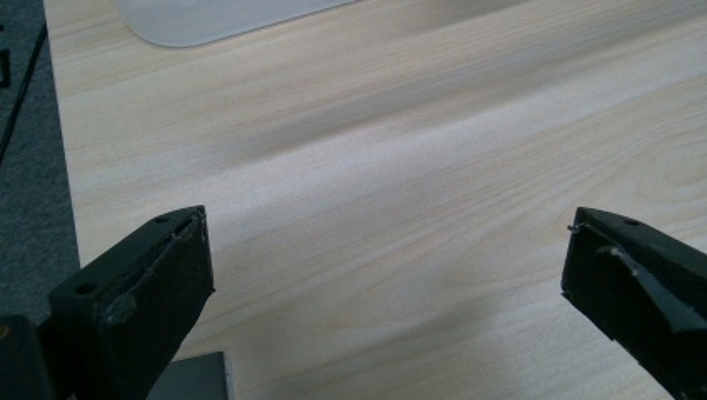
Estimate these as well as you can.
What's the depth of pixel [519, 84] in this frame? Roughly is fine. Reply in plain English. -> Looks like 15 centimeters.
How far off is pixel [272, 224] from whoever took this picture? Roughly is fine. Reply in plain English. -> About 13 centimeters from the camera.
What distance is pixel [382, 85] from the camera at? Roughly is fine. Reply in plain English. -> 15 centimeters from the camera.
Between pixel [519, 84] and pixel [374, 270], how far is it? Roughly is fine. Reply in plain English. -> Straight line: 10 centimeters.
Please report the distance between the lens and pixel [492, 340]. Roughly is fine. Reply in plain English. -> Roughly 12 centimeters.
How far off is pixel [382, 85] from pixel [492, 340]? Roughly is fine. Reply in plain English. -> Roughly 10 centimeters.
